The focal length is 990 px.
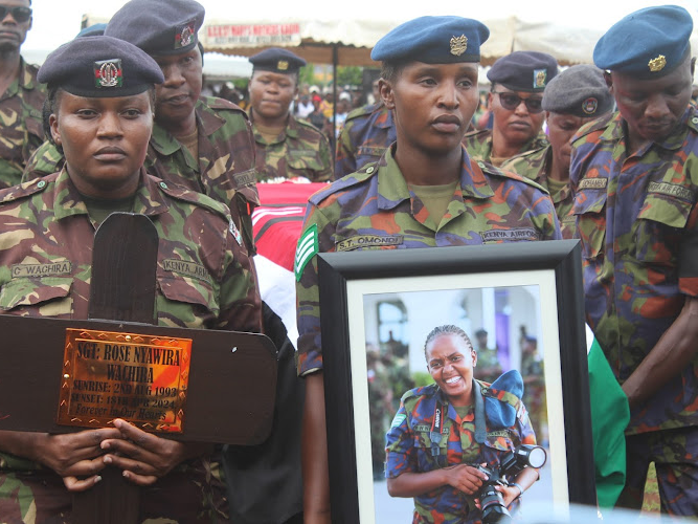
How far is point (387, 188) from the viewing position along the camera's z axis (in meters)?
2.75

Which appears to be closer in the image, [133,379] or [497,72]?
[133,379]

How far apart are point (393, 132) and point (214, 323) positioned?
3.96 metres

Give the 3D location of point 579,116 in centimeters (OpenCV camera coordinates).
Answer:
(120, -75, 516)

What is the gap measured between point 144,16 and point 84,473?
228 centimetres

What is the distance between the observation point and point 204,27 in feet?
41.1

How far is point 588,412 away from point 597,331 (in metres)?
1.29

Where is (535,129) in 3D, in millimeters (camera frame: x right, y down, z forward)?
(1190, -845, 6333)

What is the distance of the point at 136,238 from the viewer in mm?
2365

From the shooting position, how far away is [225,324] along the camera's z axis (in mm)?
2852

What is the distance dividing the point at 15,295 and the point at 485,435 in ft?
4.13

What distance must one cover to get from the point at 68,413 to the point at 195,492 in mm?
563

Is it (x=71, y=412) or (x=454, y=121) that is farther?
(x=454, y=121)

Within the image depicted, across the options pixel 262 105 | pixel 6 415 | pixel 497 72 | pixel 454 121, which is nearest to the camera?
pixel 6 415

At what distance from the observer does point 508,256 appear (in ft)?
7.56

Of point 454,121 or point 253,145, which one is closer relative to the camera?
point 454,121

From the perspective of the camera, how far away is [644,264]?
3414 mm

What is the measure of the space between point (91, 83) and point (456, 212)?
1.07m

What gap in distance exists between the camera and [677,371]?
10.9ft

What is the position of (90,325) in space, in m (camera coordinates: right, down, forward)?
(-0.59, 0.14, 2.26)

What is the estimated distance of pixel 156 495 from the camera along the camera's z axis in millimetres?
2621

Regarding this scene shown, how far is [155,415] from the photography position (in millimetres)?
2309

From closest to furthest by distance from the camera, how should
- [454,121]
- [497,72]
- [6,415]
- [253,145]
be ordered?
1. [6,415]
2. [454,121]
3. [253,145]
4. [497,72]
